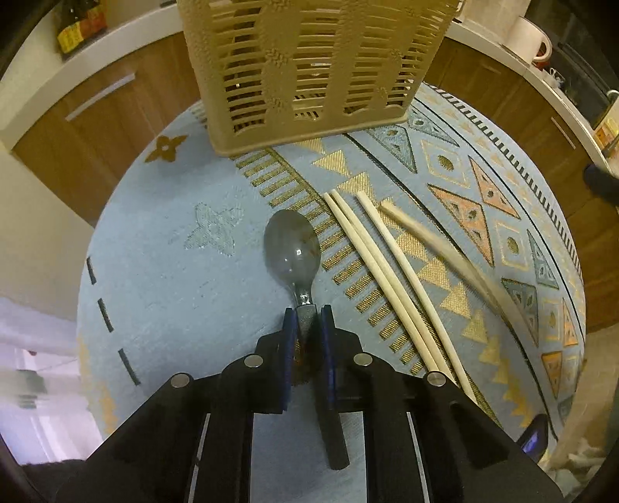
What's the length of the vector from the beige slotted utensil basket seen at 309,65 to the metal spoon seen at 292,247?
[a] 7 cm
[b] 12 cm
[c] 19 cm
Answer:
b
What's the length of the vector from the surface at 316,76 to the surface at 464,93?
[a] 77 cm
[b] 39 cm
[c] 151 cm
Answer:
a
What's the length of the vector from the surface at 229,289 to the surface at 224,240?
[a] 3 cm
[b] 9 cm
[c] 2 cm
[d] 5 cm
Answer:
a
What's the length of the vector from the surface at 297,255 to the surface at 217,218?
[a] 3 cm
[b] 2 cm
[c] 6 cm
[d] 12 cm
Answer:
c
distance camera the metal spoon seen at 292,247
[a] 26 cm
[b] 50 cm
[c] 14 cm
[d] 7 cm
Answer:
c
